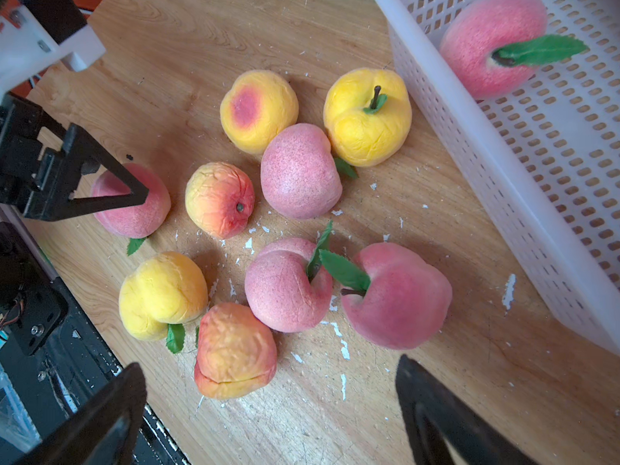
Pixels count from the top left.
If crop_x is updated from the leaf at (545, 50)'s center x to the yellow-orange peach at (236, 353)'s center x, does the crop move toward the left or right? -> left
If the leaf at (545, 50) were slid left in the camera's view with the gripper held still, would the two get closer? -> yes
If the robot collected items in top-down order as shown in the photo, which of the leaf at (545, 50) or the yellow-orange peach at (236, 353) would be collected earlier? -> the leaf
